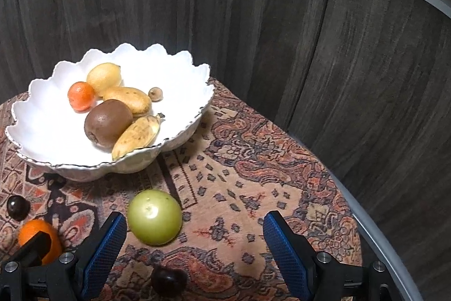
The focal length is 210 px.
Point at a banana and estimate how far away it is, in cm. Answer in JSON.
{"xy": [142, 132], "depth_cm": 23.0}
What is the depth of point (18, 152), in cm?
15.3
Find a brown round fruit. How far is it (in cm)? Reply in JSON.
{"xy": [107, 121], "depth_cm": 22.0}
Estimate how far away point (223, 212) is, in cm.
19.5
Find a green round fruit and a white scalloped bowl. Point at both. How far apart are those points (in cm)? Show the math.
Green round fruit: at (153, 214), depth ≈ 16.0 cm
White scalloped bowl: at (48, 135), depth ≈ 24.8 cm
Gap across the image ≈ 18.9 cm
Depth gap = 24.8 − 16.0 = 8.8 cm
Straight-line distance = √(gap across the image² + depth gap²) = √(18.9² + 8.8²) = 20.8 cm
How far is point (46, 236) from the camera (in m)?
0.13
